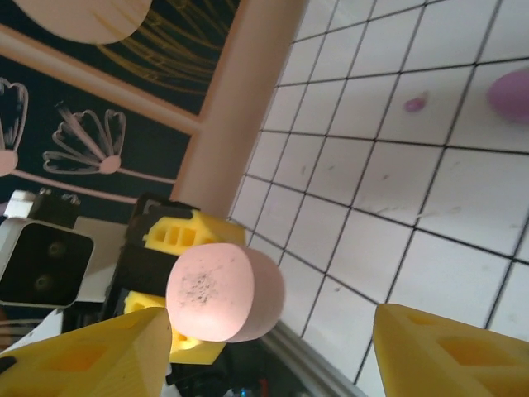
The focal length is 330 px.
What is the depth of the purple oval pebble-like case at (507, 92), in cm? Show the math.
Real size ≈ 4.7 cm
Endpoints: (507, 73), (507, 121)
Apparent size = 121 − 73 = 48 px
Depth = focal length × real size ÷ apparent size = 330 × 4.7 ÷ 48 = 32.3 cm
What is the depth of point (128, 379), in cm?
6.8
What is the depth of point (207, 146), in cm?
72.9
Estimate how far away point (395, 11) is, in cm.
48.9
